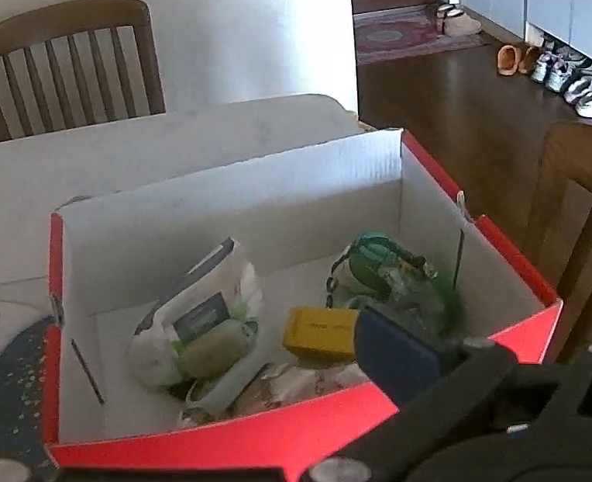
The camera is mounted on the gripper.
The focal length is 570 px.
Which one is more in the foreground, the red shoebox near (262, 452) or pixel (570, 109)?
The red shoebox near (262, 452) is in front.
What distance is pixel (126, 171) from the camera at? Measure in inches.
Around 25.0 in.
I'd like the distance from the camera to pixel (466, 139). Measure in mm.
Approximately 2088 mm.
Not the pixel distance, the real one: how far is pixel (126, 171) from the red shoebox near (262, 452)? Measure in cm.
That's roughly 43.7 cm.
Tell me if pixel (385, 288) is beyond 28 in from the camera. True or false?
False
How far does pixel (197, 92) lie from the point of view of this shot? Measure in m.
The depth is 1.456 m.
